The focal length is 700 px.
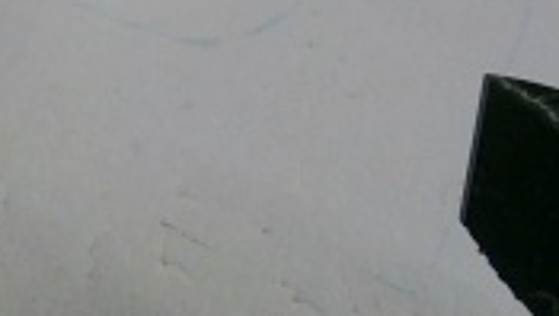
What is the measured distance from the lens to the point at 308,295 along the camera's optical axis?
0.555 feet

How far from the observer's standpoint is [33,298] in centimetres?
15.9

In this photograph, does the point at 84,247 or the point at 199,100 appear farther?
the point at 199,100

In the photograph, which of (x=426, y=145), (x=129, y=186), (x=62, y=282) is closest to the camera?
(x=62, y=282)

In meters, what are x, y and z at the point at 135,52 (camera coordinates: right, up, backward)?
(-0.046, 0.034, -0.217)

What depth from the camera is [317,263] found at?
0.17 metres

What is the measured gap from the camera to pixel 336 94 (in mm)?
214

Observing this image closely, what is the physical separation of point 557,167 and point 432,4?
0.16 metres

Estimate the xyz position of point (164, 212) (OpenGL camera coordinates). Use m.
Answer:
(-0.030, -0.014, -0.180)

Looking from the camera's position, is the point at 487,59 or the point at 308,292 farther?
the point at 487,59

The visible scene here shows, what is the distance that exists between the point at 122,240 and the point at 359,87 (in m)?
0.09

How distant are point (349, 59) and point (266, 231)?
7.2 centimetres

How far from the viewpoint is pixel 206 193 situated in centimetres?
18.5

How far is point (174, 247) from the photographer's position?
0.17 meters

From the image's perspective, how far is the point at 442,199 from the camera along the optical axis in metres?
0.19

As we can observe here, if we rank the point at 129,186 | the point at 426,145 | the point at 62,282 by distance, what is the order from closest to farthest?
the point at 62,282 → the point at 129,186 → the point at 426,145

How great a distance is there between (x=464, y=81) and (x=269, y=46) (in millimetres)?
60

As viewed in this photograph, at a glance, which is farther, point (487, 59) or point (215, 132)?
point (487, 59)

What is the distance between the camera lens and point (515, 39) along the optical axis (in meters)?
0.24

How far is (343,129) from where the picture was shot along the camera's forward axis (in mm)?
205

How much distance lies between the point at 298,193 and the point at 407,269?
3.4 centimetres

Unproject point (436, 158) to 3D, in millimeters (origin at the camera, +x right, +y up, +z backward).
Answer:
(42, 0, -202)

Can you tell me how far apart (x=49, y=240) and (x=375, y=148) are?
93 mm
